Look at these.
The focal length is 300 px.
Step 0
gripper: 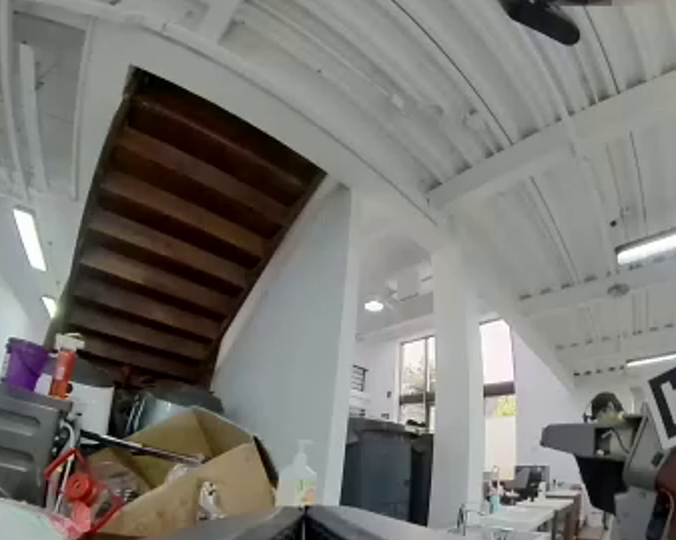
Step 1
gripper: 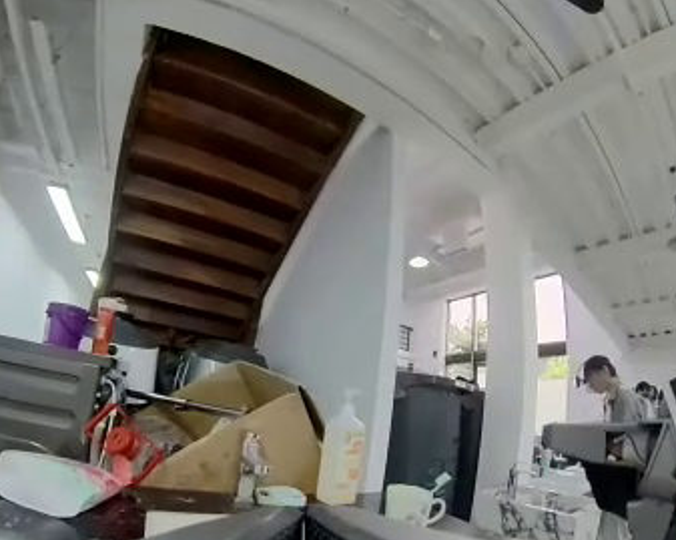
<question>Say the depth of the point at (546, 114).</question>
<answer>1.61 metres.</answer>
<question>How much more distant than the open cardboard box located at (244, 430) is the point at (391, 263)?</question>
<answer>0.82 metres.</answer>
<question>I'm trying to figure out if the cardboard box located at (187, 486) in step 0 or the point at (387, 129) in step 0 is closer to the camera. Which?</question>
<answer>The cardboard box located at (187, 486) in step 0.</answer>
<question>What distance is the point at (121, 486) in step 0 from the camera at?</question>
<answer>0.53 metres.</answer>
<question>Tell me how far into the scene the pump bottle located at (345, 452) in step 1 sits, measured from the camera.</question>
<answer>0.68 metres.</answer>
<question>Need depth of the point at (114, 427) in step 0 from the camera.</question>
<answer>1.80 metres.</answer>
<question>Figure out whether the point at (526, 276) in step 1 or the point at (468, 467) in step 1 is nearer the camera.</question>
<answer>The point at (468, 467) in step 1.</answer>
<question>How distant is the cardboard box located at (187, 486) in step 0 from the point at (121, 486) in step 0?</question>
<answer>0.20 metres.</answer>
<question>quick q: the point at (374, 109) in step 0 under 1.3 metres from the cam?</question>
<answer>No.</answer>
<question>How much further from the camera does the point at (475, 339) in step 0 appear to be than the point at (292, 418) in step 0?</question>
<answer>0.50 metres.</answer>
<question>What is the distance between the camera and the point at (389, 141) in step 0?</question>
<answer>2.00 metres.</answer>
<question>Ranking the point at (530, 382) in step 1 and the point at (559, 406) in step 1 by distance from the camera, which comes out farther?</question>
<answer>The point at (559, 406) in step 1.</answer>
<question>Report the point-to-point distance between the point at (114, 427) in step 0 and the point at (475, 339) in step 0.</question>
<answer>2.83 metres.</answer>
